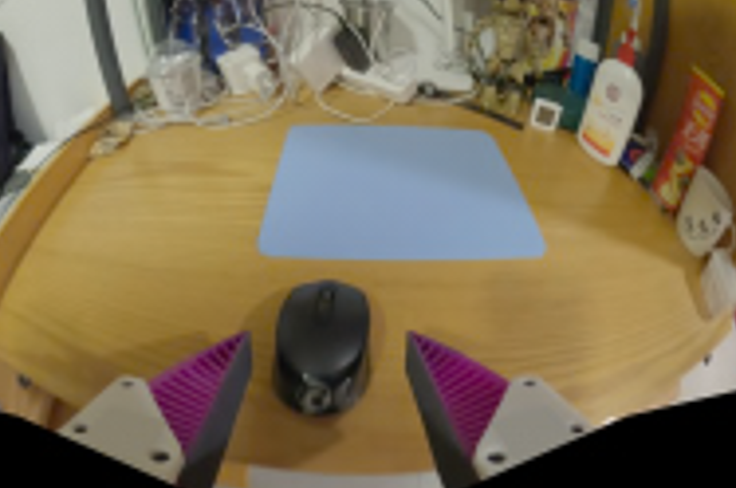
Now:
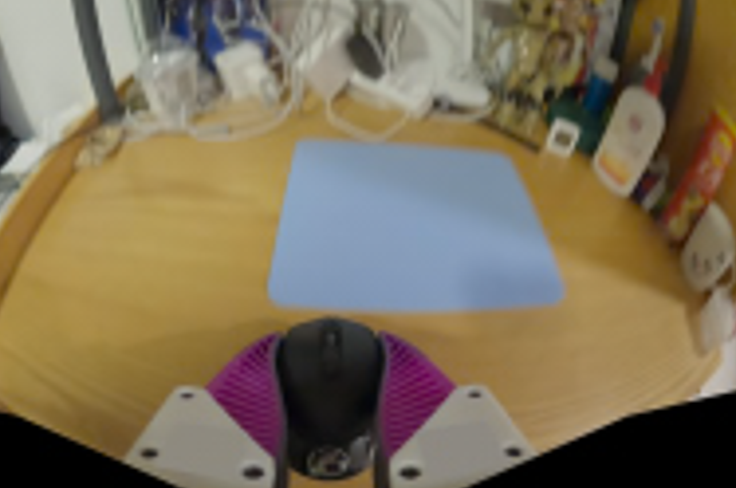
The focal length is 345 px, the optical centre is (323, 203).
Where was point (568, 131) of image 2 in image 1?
[550, 108]
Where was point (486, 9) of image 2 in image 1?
[467, 3]
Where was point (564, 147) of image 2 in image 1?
[548, 124]
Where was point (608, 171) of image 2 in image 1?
[592, 143]
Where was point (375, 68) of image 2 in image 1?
[363, 61]
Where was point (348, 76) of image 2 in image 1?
[338, 69]
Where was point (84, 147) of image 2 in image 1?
[97, 139]
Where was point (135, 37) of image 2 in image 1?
[143, 42]
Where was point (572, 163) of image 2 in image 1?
[557, 138]
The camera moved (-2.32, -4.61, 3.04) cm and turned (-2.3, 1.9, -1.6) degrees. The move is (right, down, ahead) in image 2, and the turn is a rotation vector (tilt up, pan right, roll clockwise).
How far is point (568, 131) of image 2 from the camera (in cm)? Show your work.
In image 1: (550, 108)
Lens distortion: too large to triangulate
Depth: about 38.7 cm
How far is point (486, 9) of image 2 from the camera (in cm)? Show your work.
In image 1: (467, 3)
Lens distortion: too large to triangulate
Depth: about 47.2 cm
